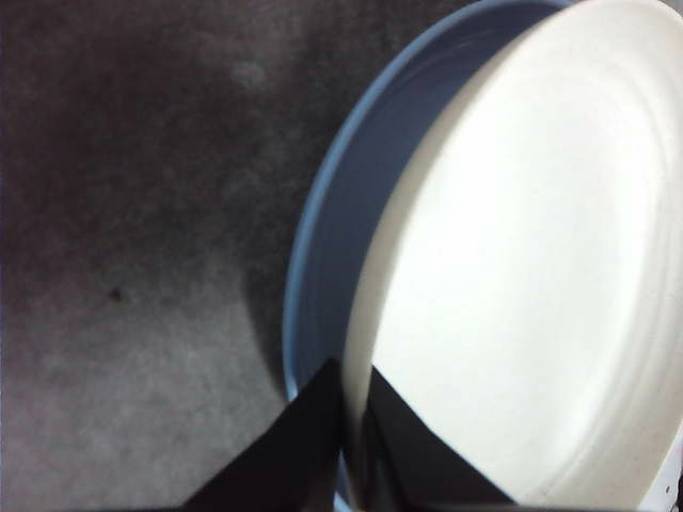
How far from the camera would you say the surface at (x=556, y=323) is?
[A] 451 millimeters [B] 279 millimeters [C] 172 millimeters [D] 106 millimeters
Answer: [C]
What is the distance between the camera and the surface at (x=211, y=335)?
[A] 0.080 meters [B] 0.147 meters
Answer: [B]
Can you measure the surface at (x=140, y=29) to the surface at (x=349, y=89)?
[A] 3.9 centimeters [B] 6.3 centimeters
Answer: [B]
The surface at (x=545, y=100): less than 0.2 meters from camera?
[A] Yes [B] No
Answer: [A]
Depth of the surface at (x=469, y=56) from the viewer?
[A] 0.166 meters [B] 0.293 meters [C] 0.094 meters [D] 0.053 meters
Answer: [A]
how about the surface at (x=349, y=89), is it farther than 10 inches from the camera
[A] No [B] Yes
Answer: [A]
